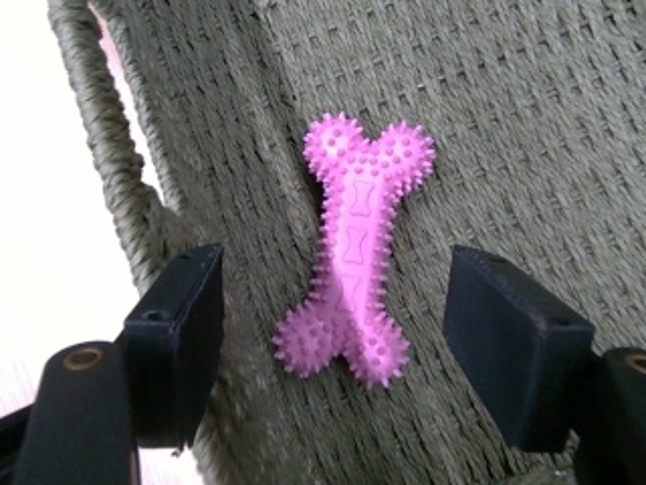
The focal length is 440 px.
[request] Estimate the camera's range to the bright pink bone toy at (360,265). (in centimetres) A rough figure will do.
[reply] About 19 cm.
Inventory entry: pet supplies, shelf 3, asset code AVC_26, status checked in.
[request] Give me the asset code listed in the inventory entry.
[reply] AVC_26
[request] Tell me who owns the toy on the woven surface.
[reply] The photo can't show who owns the toy.
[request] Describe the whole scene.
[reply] A bright pink, bone-shaped toy covered in small spikes lies on a grey-green woven surface, between two dark gripper fingers. The woven surface has a braided edge on the left, and beyond it is a bright, whitish area.
